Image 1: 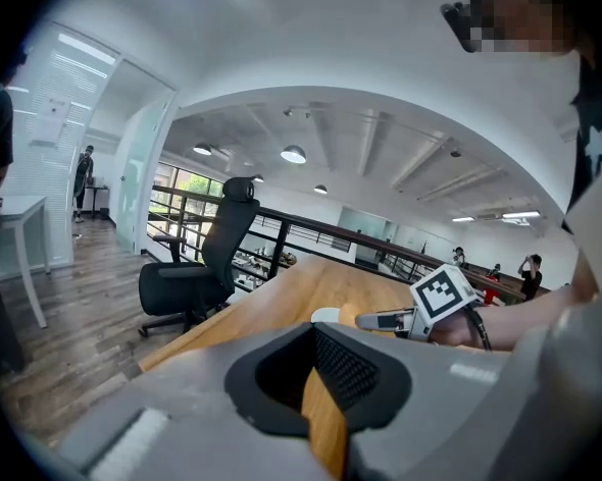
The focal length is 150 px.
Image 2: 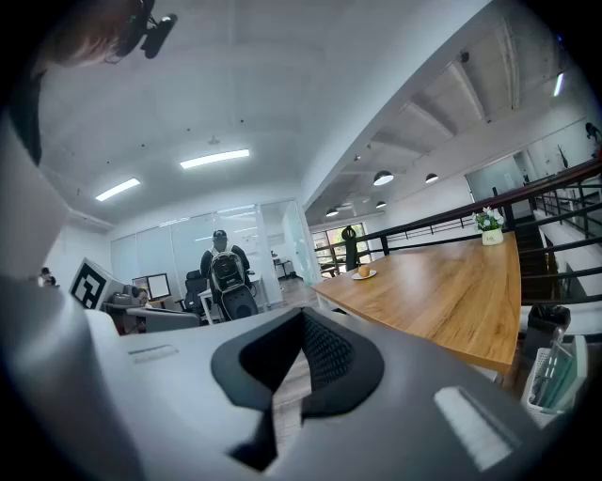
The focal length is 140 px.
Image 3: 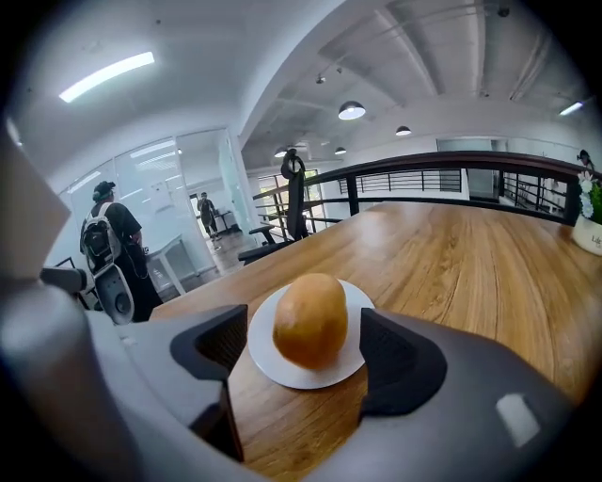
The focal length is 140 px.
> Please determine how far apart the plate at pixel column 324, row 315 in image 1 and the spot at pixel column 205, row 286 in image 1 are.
Close to 0.75 m.
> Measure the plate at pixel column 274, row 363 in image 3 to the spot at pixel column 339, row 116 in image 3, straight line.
They're about 3.14 m apart.
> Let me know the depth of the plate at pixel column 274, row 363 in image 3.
I'd estimate 0.12 m.
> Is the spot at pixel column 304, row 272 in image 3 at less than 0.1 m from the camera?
nope
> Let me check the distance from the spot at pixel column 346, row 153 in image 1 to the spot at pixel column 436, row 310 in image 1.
5.24 m or so.
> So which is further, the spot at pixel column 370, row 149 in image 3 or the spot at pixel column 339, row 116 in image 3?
My answer is the spot at pixel column 370, row 149 in image 3.
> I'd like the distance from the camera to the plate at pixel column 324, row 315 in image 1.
The camera is 0.37 m from the plate at pixel column 324, row 315 in image 1.
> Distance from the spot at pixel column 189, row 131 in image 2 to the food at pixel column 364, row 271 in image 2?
Approximately 3.47 m.
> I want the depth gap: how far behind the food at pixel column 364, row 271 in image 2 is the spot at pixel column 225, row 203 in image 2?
by 2.29 m
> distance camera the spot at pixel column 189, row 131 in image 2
1.85 m, roughly.
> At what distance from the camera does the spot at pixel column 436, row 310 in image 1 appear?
About 0.16 m from the camera.
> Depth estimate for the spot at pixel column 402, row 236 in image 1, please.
Depth: 5.94 m.
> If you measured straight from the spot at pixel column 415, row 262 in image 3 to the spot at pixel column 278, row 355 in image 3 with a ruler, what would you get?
Around 0.27 m, point to point.
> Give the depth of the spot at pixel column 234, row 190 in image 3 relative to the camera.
Estimated at 2.71 m.
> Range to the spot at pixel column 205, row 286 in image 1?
Somewhere near 0.79 m.
